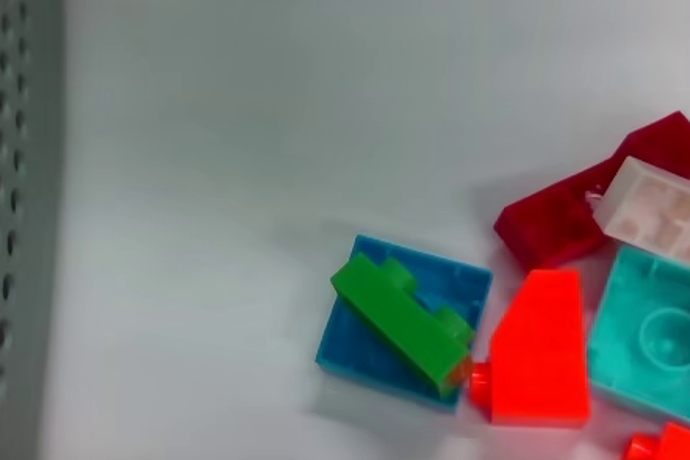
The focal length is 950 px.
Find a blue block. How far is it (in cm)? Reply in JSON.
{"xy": [645, 365], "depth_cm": 19.7}
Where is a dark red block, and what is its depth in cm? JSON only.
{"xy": [548, 229], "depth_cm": 21.1}
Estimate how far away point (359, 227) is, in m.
0.23
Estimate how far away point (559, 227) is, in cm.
21.1
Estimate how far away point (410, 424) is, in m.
0.21
